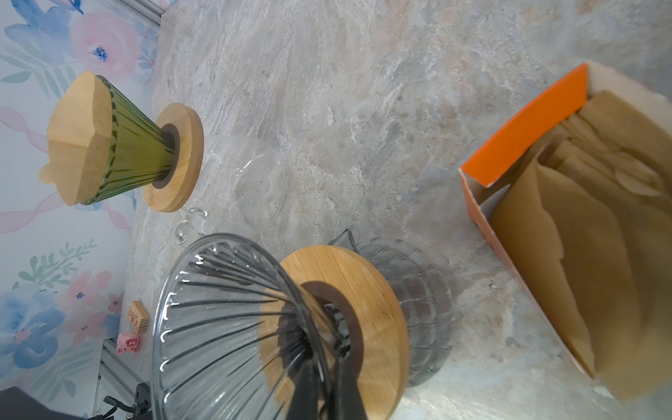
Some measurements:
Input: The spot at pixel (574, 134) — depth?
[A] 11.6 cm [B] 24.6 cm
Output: A
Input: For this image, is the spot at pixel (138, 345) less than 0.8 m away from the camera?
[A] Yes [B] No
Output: A
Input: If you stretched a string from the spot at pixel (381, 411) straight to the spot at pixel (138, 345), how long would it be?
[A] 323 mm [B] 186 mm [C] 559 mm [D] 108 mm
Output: C
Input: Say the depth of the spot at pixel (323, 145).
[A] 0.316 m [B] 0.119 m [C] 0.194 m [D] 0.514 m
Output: A
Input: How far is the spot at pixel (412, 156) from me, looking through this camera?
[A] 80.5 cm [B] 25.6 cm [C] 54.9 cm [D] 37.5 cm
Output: B
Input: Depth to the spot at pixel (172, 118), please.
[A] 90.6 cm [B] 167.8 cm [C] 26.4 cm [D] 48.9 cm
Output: C
